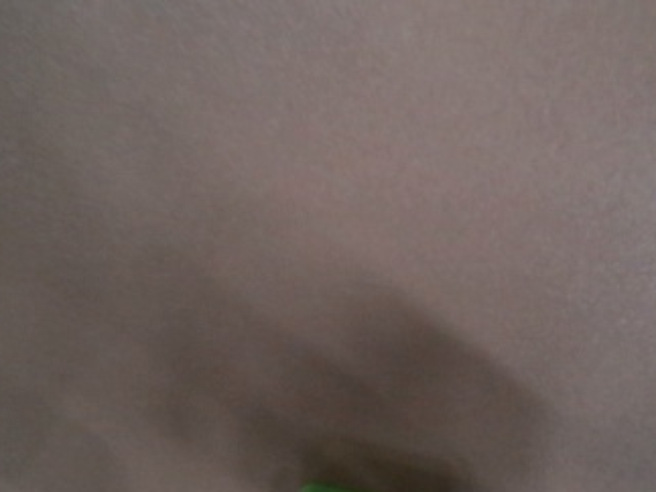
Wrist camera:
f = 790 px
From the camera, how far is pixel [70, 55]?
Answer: About 15.4 centimetres from the camera.
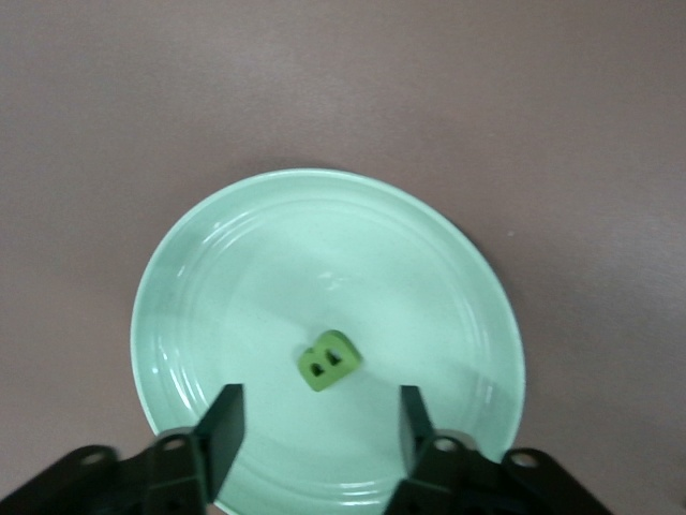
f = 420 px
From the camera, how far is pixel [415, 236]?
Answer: About 19.9 centimetres from the camera.
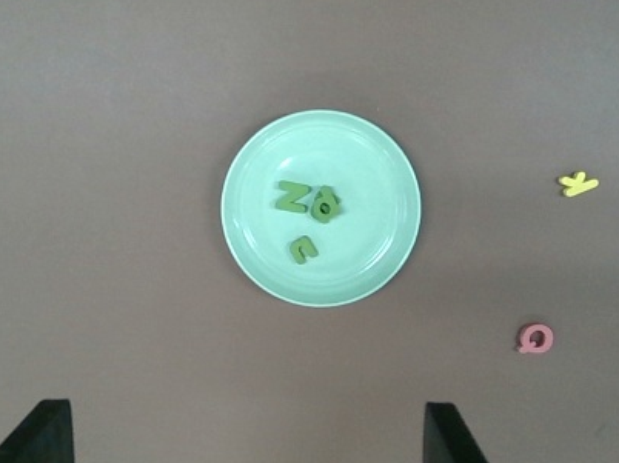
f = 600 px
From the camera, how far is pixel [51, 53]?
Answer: About 59.5 centimetres from the camera.
